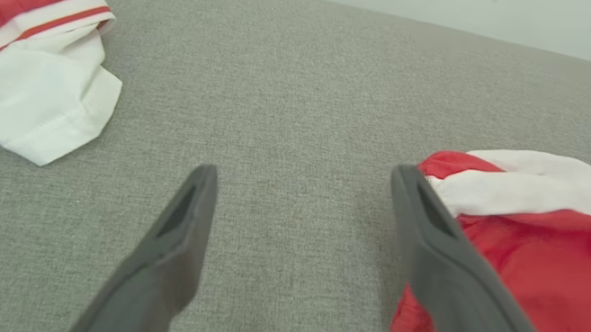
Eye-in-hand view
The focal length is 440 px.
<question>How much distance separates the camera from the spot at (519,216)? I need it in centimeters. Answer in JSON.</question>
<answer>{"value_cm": 19.3}</answer>
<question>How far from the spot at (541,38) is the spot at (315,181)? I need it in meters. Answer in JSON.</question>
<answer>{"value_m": 0.594}</answer>
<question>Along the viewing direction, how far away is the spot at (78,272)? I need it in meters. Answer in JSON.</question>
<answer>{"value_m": 0.185}</answer>
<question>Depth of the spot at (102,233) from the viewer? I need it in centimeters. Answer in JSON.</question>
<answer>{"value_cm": 19.7}</answer>
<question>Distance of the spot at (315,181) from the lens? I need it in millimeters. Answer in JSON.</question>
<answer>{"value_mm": 241}</answer>
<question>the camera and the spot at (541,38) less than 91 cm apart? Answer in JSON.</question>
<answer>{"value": true}</answer>
